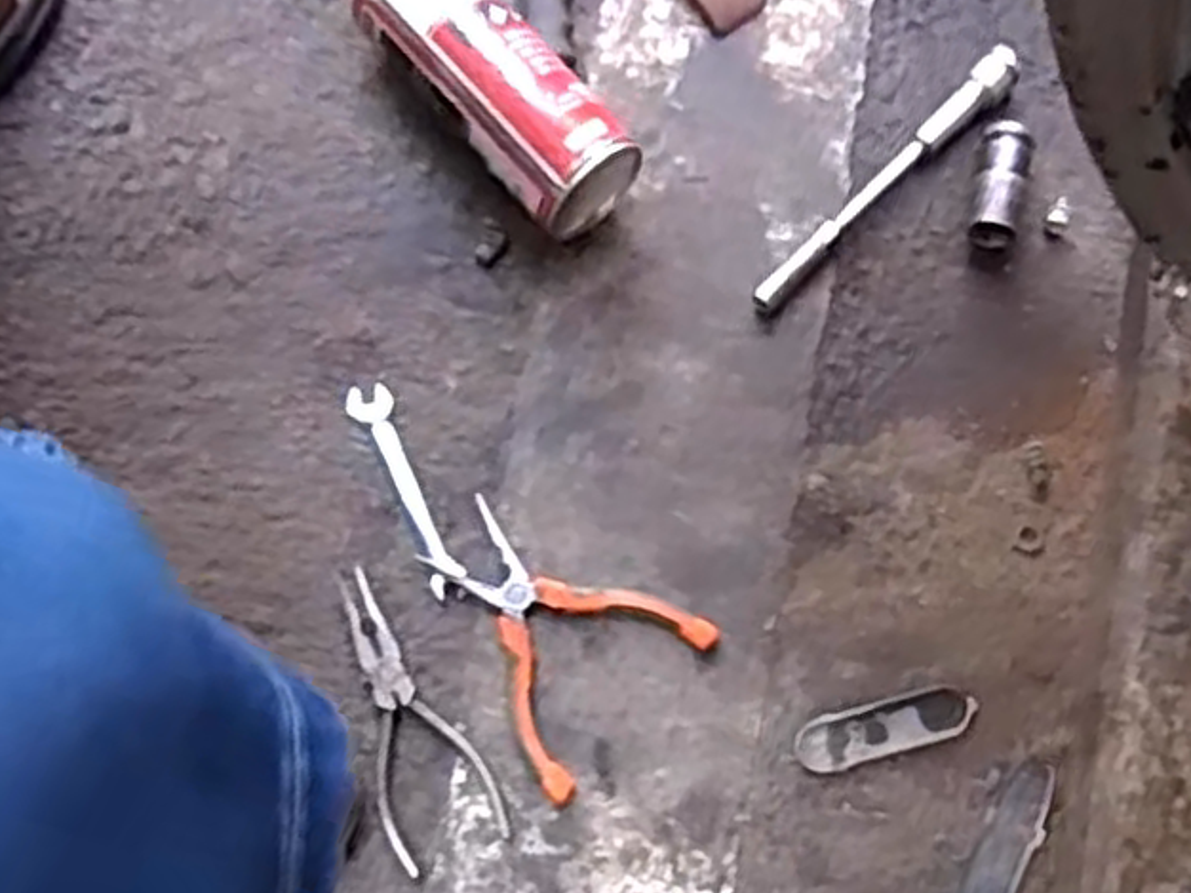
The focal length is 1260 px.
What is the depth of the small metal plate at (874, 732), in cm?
65.8
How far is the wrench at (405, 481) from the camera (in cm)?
65.7
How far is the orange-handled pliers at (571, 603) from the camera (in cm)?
64.3
